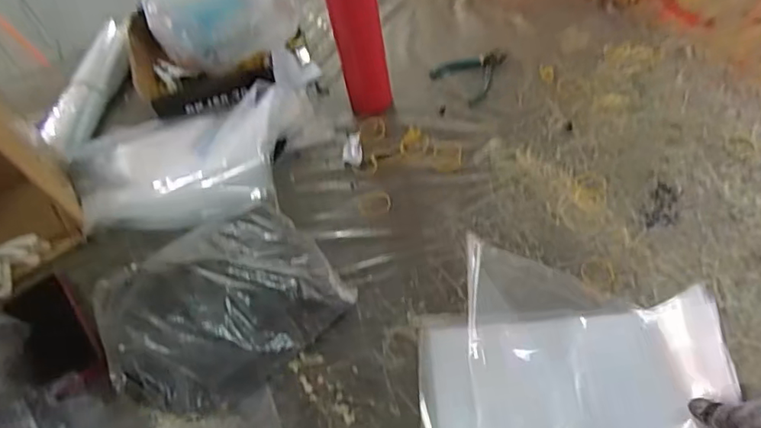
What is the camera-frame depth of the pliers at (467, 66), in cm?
83.1
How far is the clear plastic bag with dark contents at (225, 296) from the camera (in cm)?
63.3
